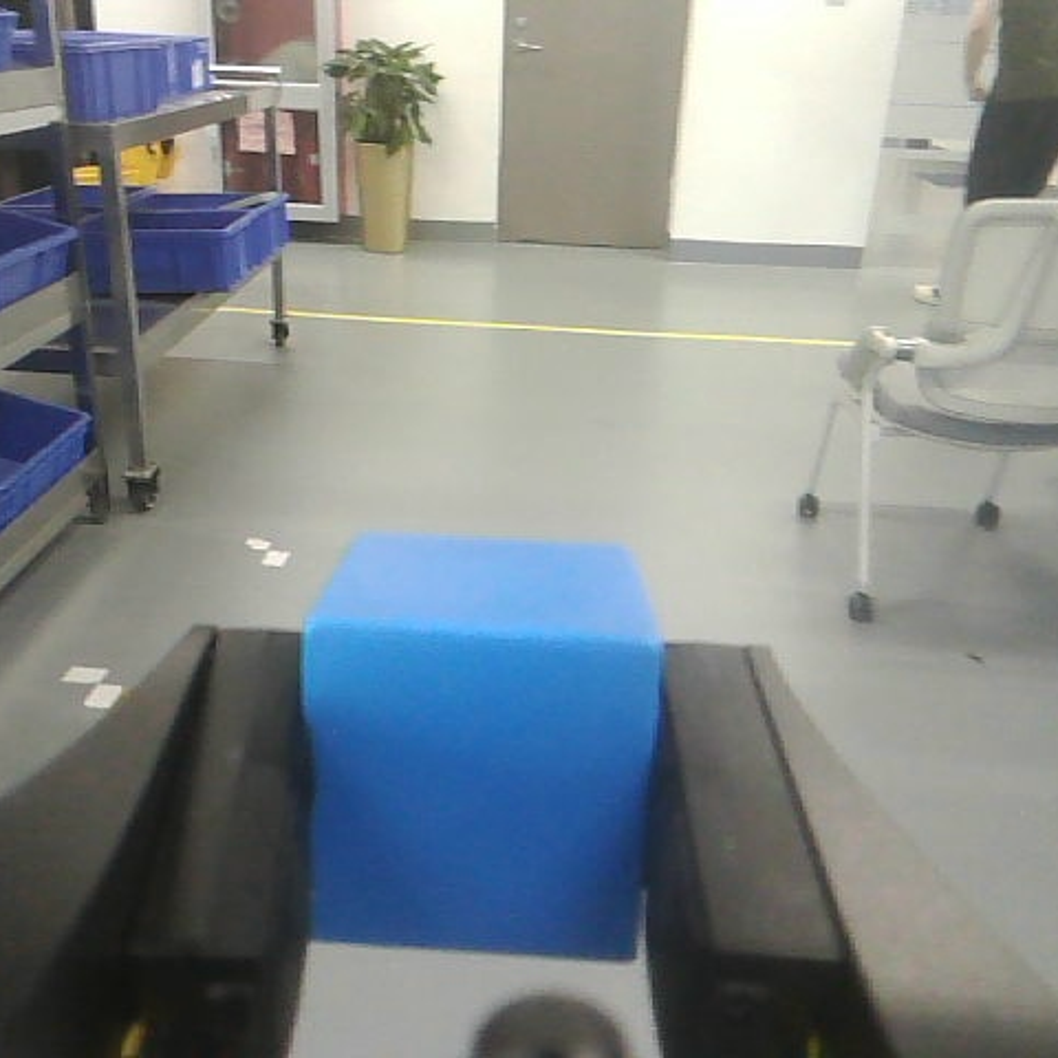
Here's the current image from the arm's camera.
open gripper how much for the blue block?
(a) 0.5 cm (b) 1.0 cm (c) 3.0 cm (d) 1.7 cm
-> (c)
What's the distance to the blue block from the camera position?
(a) 9.5 cm (b) 2.9 cm (c) 17.3 cm (d) 5.3 cm
-> (a)
